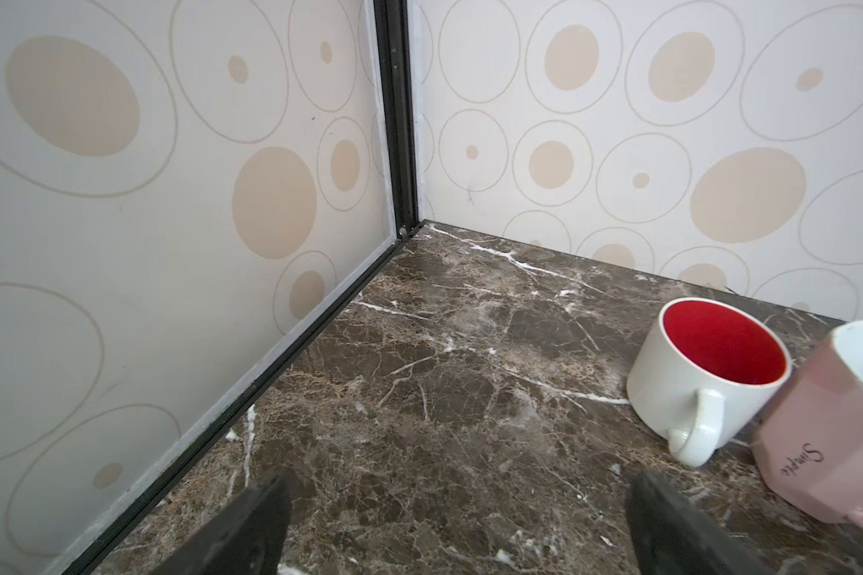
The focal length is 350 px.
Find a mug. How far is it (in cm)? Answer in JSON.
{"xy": [706, 345], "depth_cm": 29.1}
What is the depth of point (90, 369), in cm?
24.0
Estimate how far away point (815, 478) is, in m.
0.208
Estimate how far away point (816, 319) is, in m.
0.390
